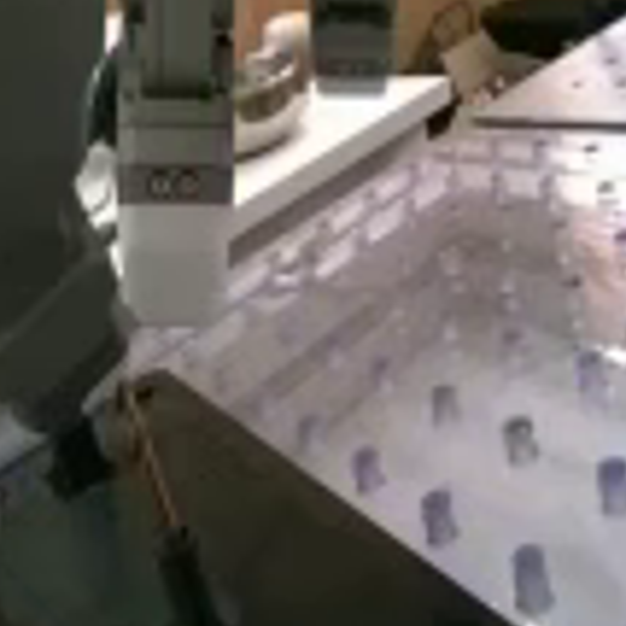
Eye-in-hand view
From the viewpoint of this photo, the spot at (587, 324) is 208 mm away.
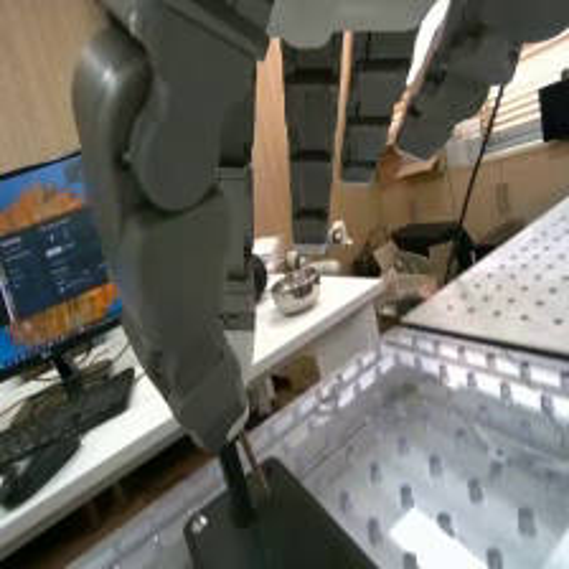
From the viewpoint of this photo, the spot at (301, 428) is 282 mm away.
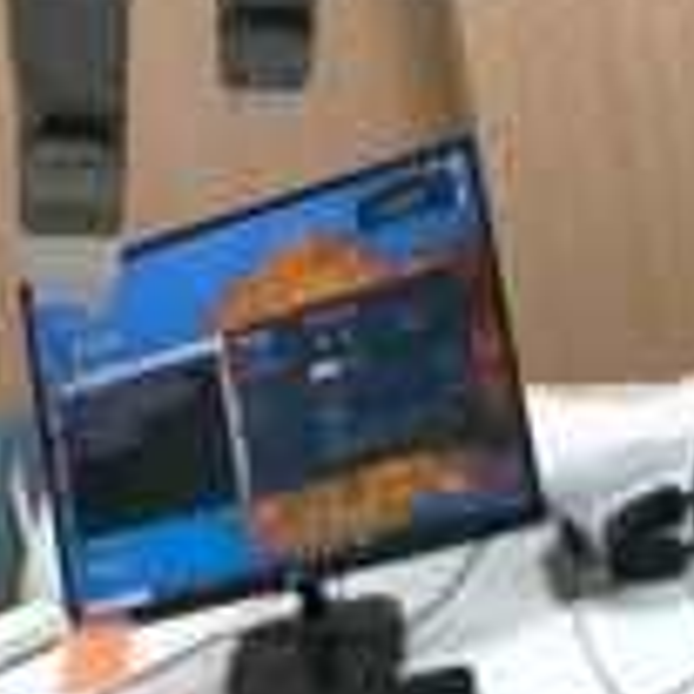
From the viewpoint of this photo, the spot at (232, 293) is 1070 mm away.
